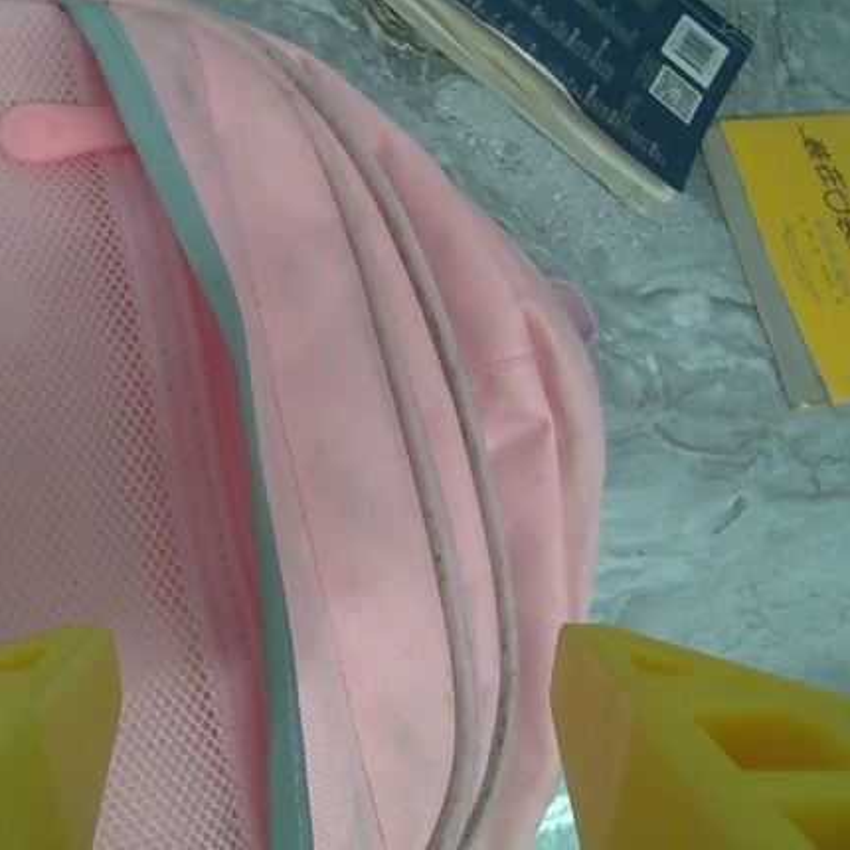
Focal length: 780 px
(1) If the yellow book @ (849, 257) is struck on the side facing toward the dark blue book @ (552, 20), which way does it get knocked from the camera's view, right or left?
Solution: right
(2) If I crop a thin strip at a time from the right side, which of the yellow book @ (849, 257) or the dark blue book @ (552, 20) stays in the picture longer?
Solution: the dark blue book
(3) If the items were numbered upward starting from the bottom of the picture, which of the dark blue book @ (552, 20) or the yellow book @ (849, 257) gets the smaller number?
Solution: the yellow book
